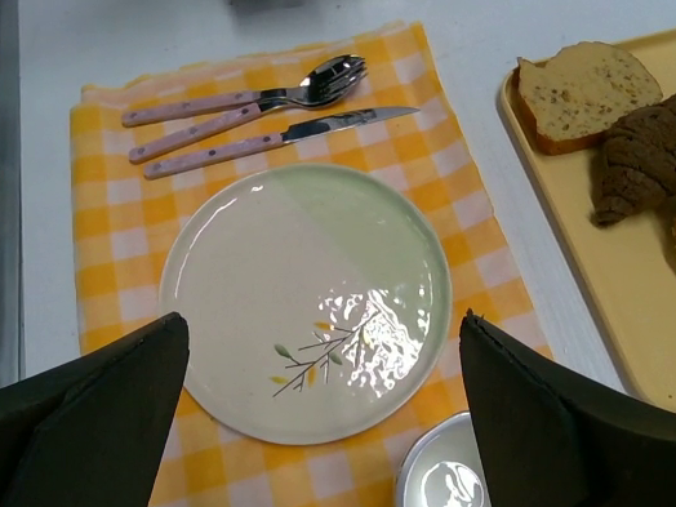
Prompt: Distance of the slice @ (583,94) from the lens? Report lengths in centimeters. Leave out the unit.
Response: 40.5

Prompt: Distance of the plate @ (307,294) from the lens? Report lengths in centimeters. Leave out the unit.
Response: 36.9

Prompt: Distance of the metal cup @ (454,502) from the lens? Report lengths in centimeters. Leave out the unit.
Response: 31.0

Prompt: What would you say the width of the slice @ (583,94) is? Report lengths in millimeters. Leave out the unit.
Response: 112

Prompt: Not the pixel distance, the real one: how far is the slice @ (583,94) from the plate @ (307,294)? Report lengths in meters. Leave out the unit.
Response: 0.274

